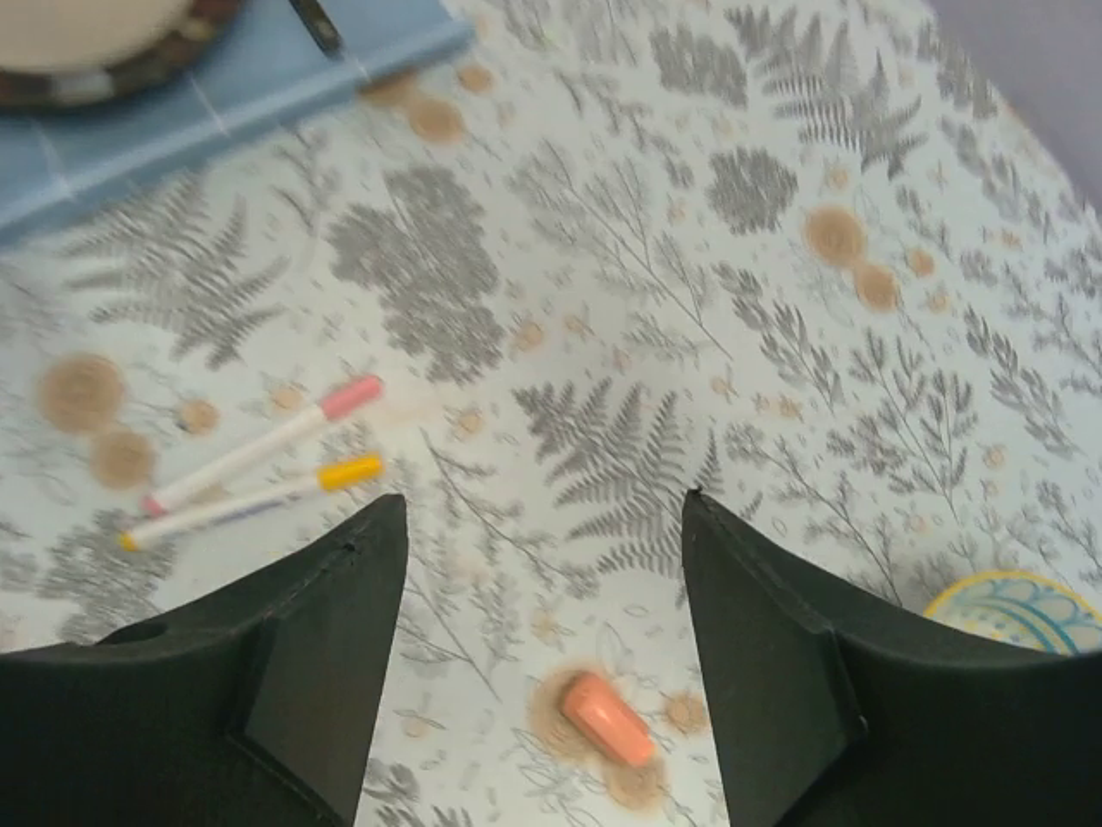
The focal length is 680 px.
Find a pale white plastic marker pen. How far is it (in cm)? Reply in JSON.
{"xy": [341, 474], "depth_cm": 33.1}
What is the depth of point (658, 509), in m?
0.36
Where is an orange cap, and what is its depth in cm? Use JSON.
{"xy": [594, 707], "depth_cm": 31.3}
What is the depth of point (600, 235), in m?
0.39
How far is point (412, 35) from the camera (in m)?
0.39
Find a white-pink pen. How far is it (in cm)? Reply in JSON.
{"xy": [365, 388], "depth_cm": 34.4}
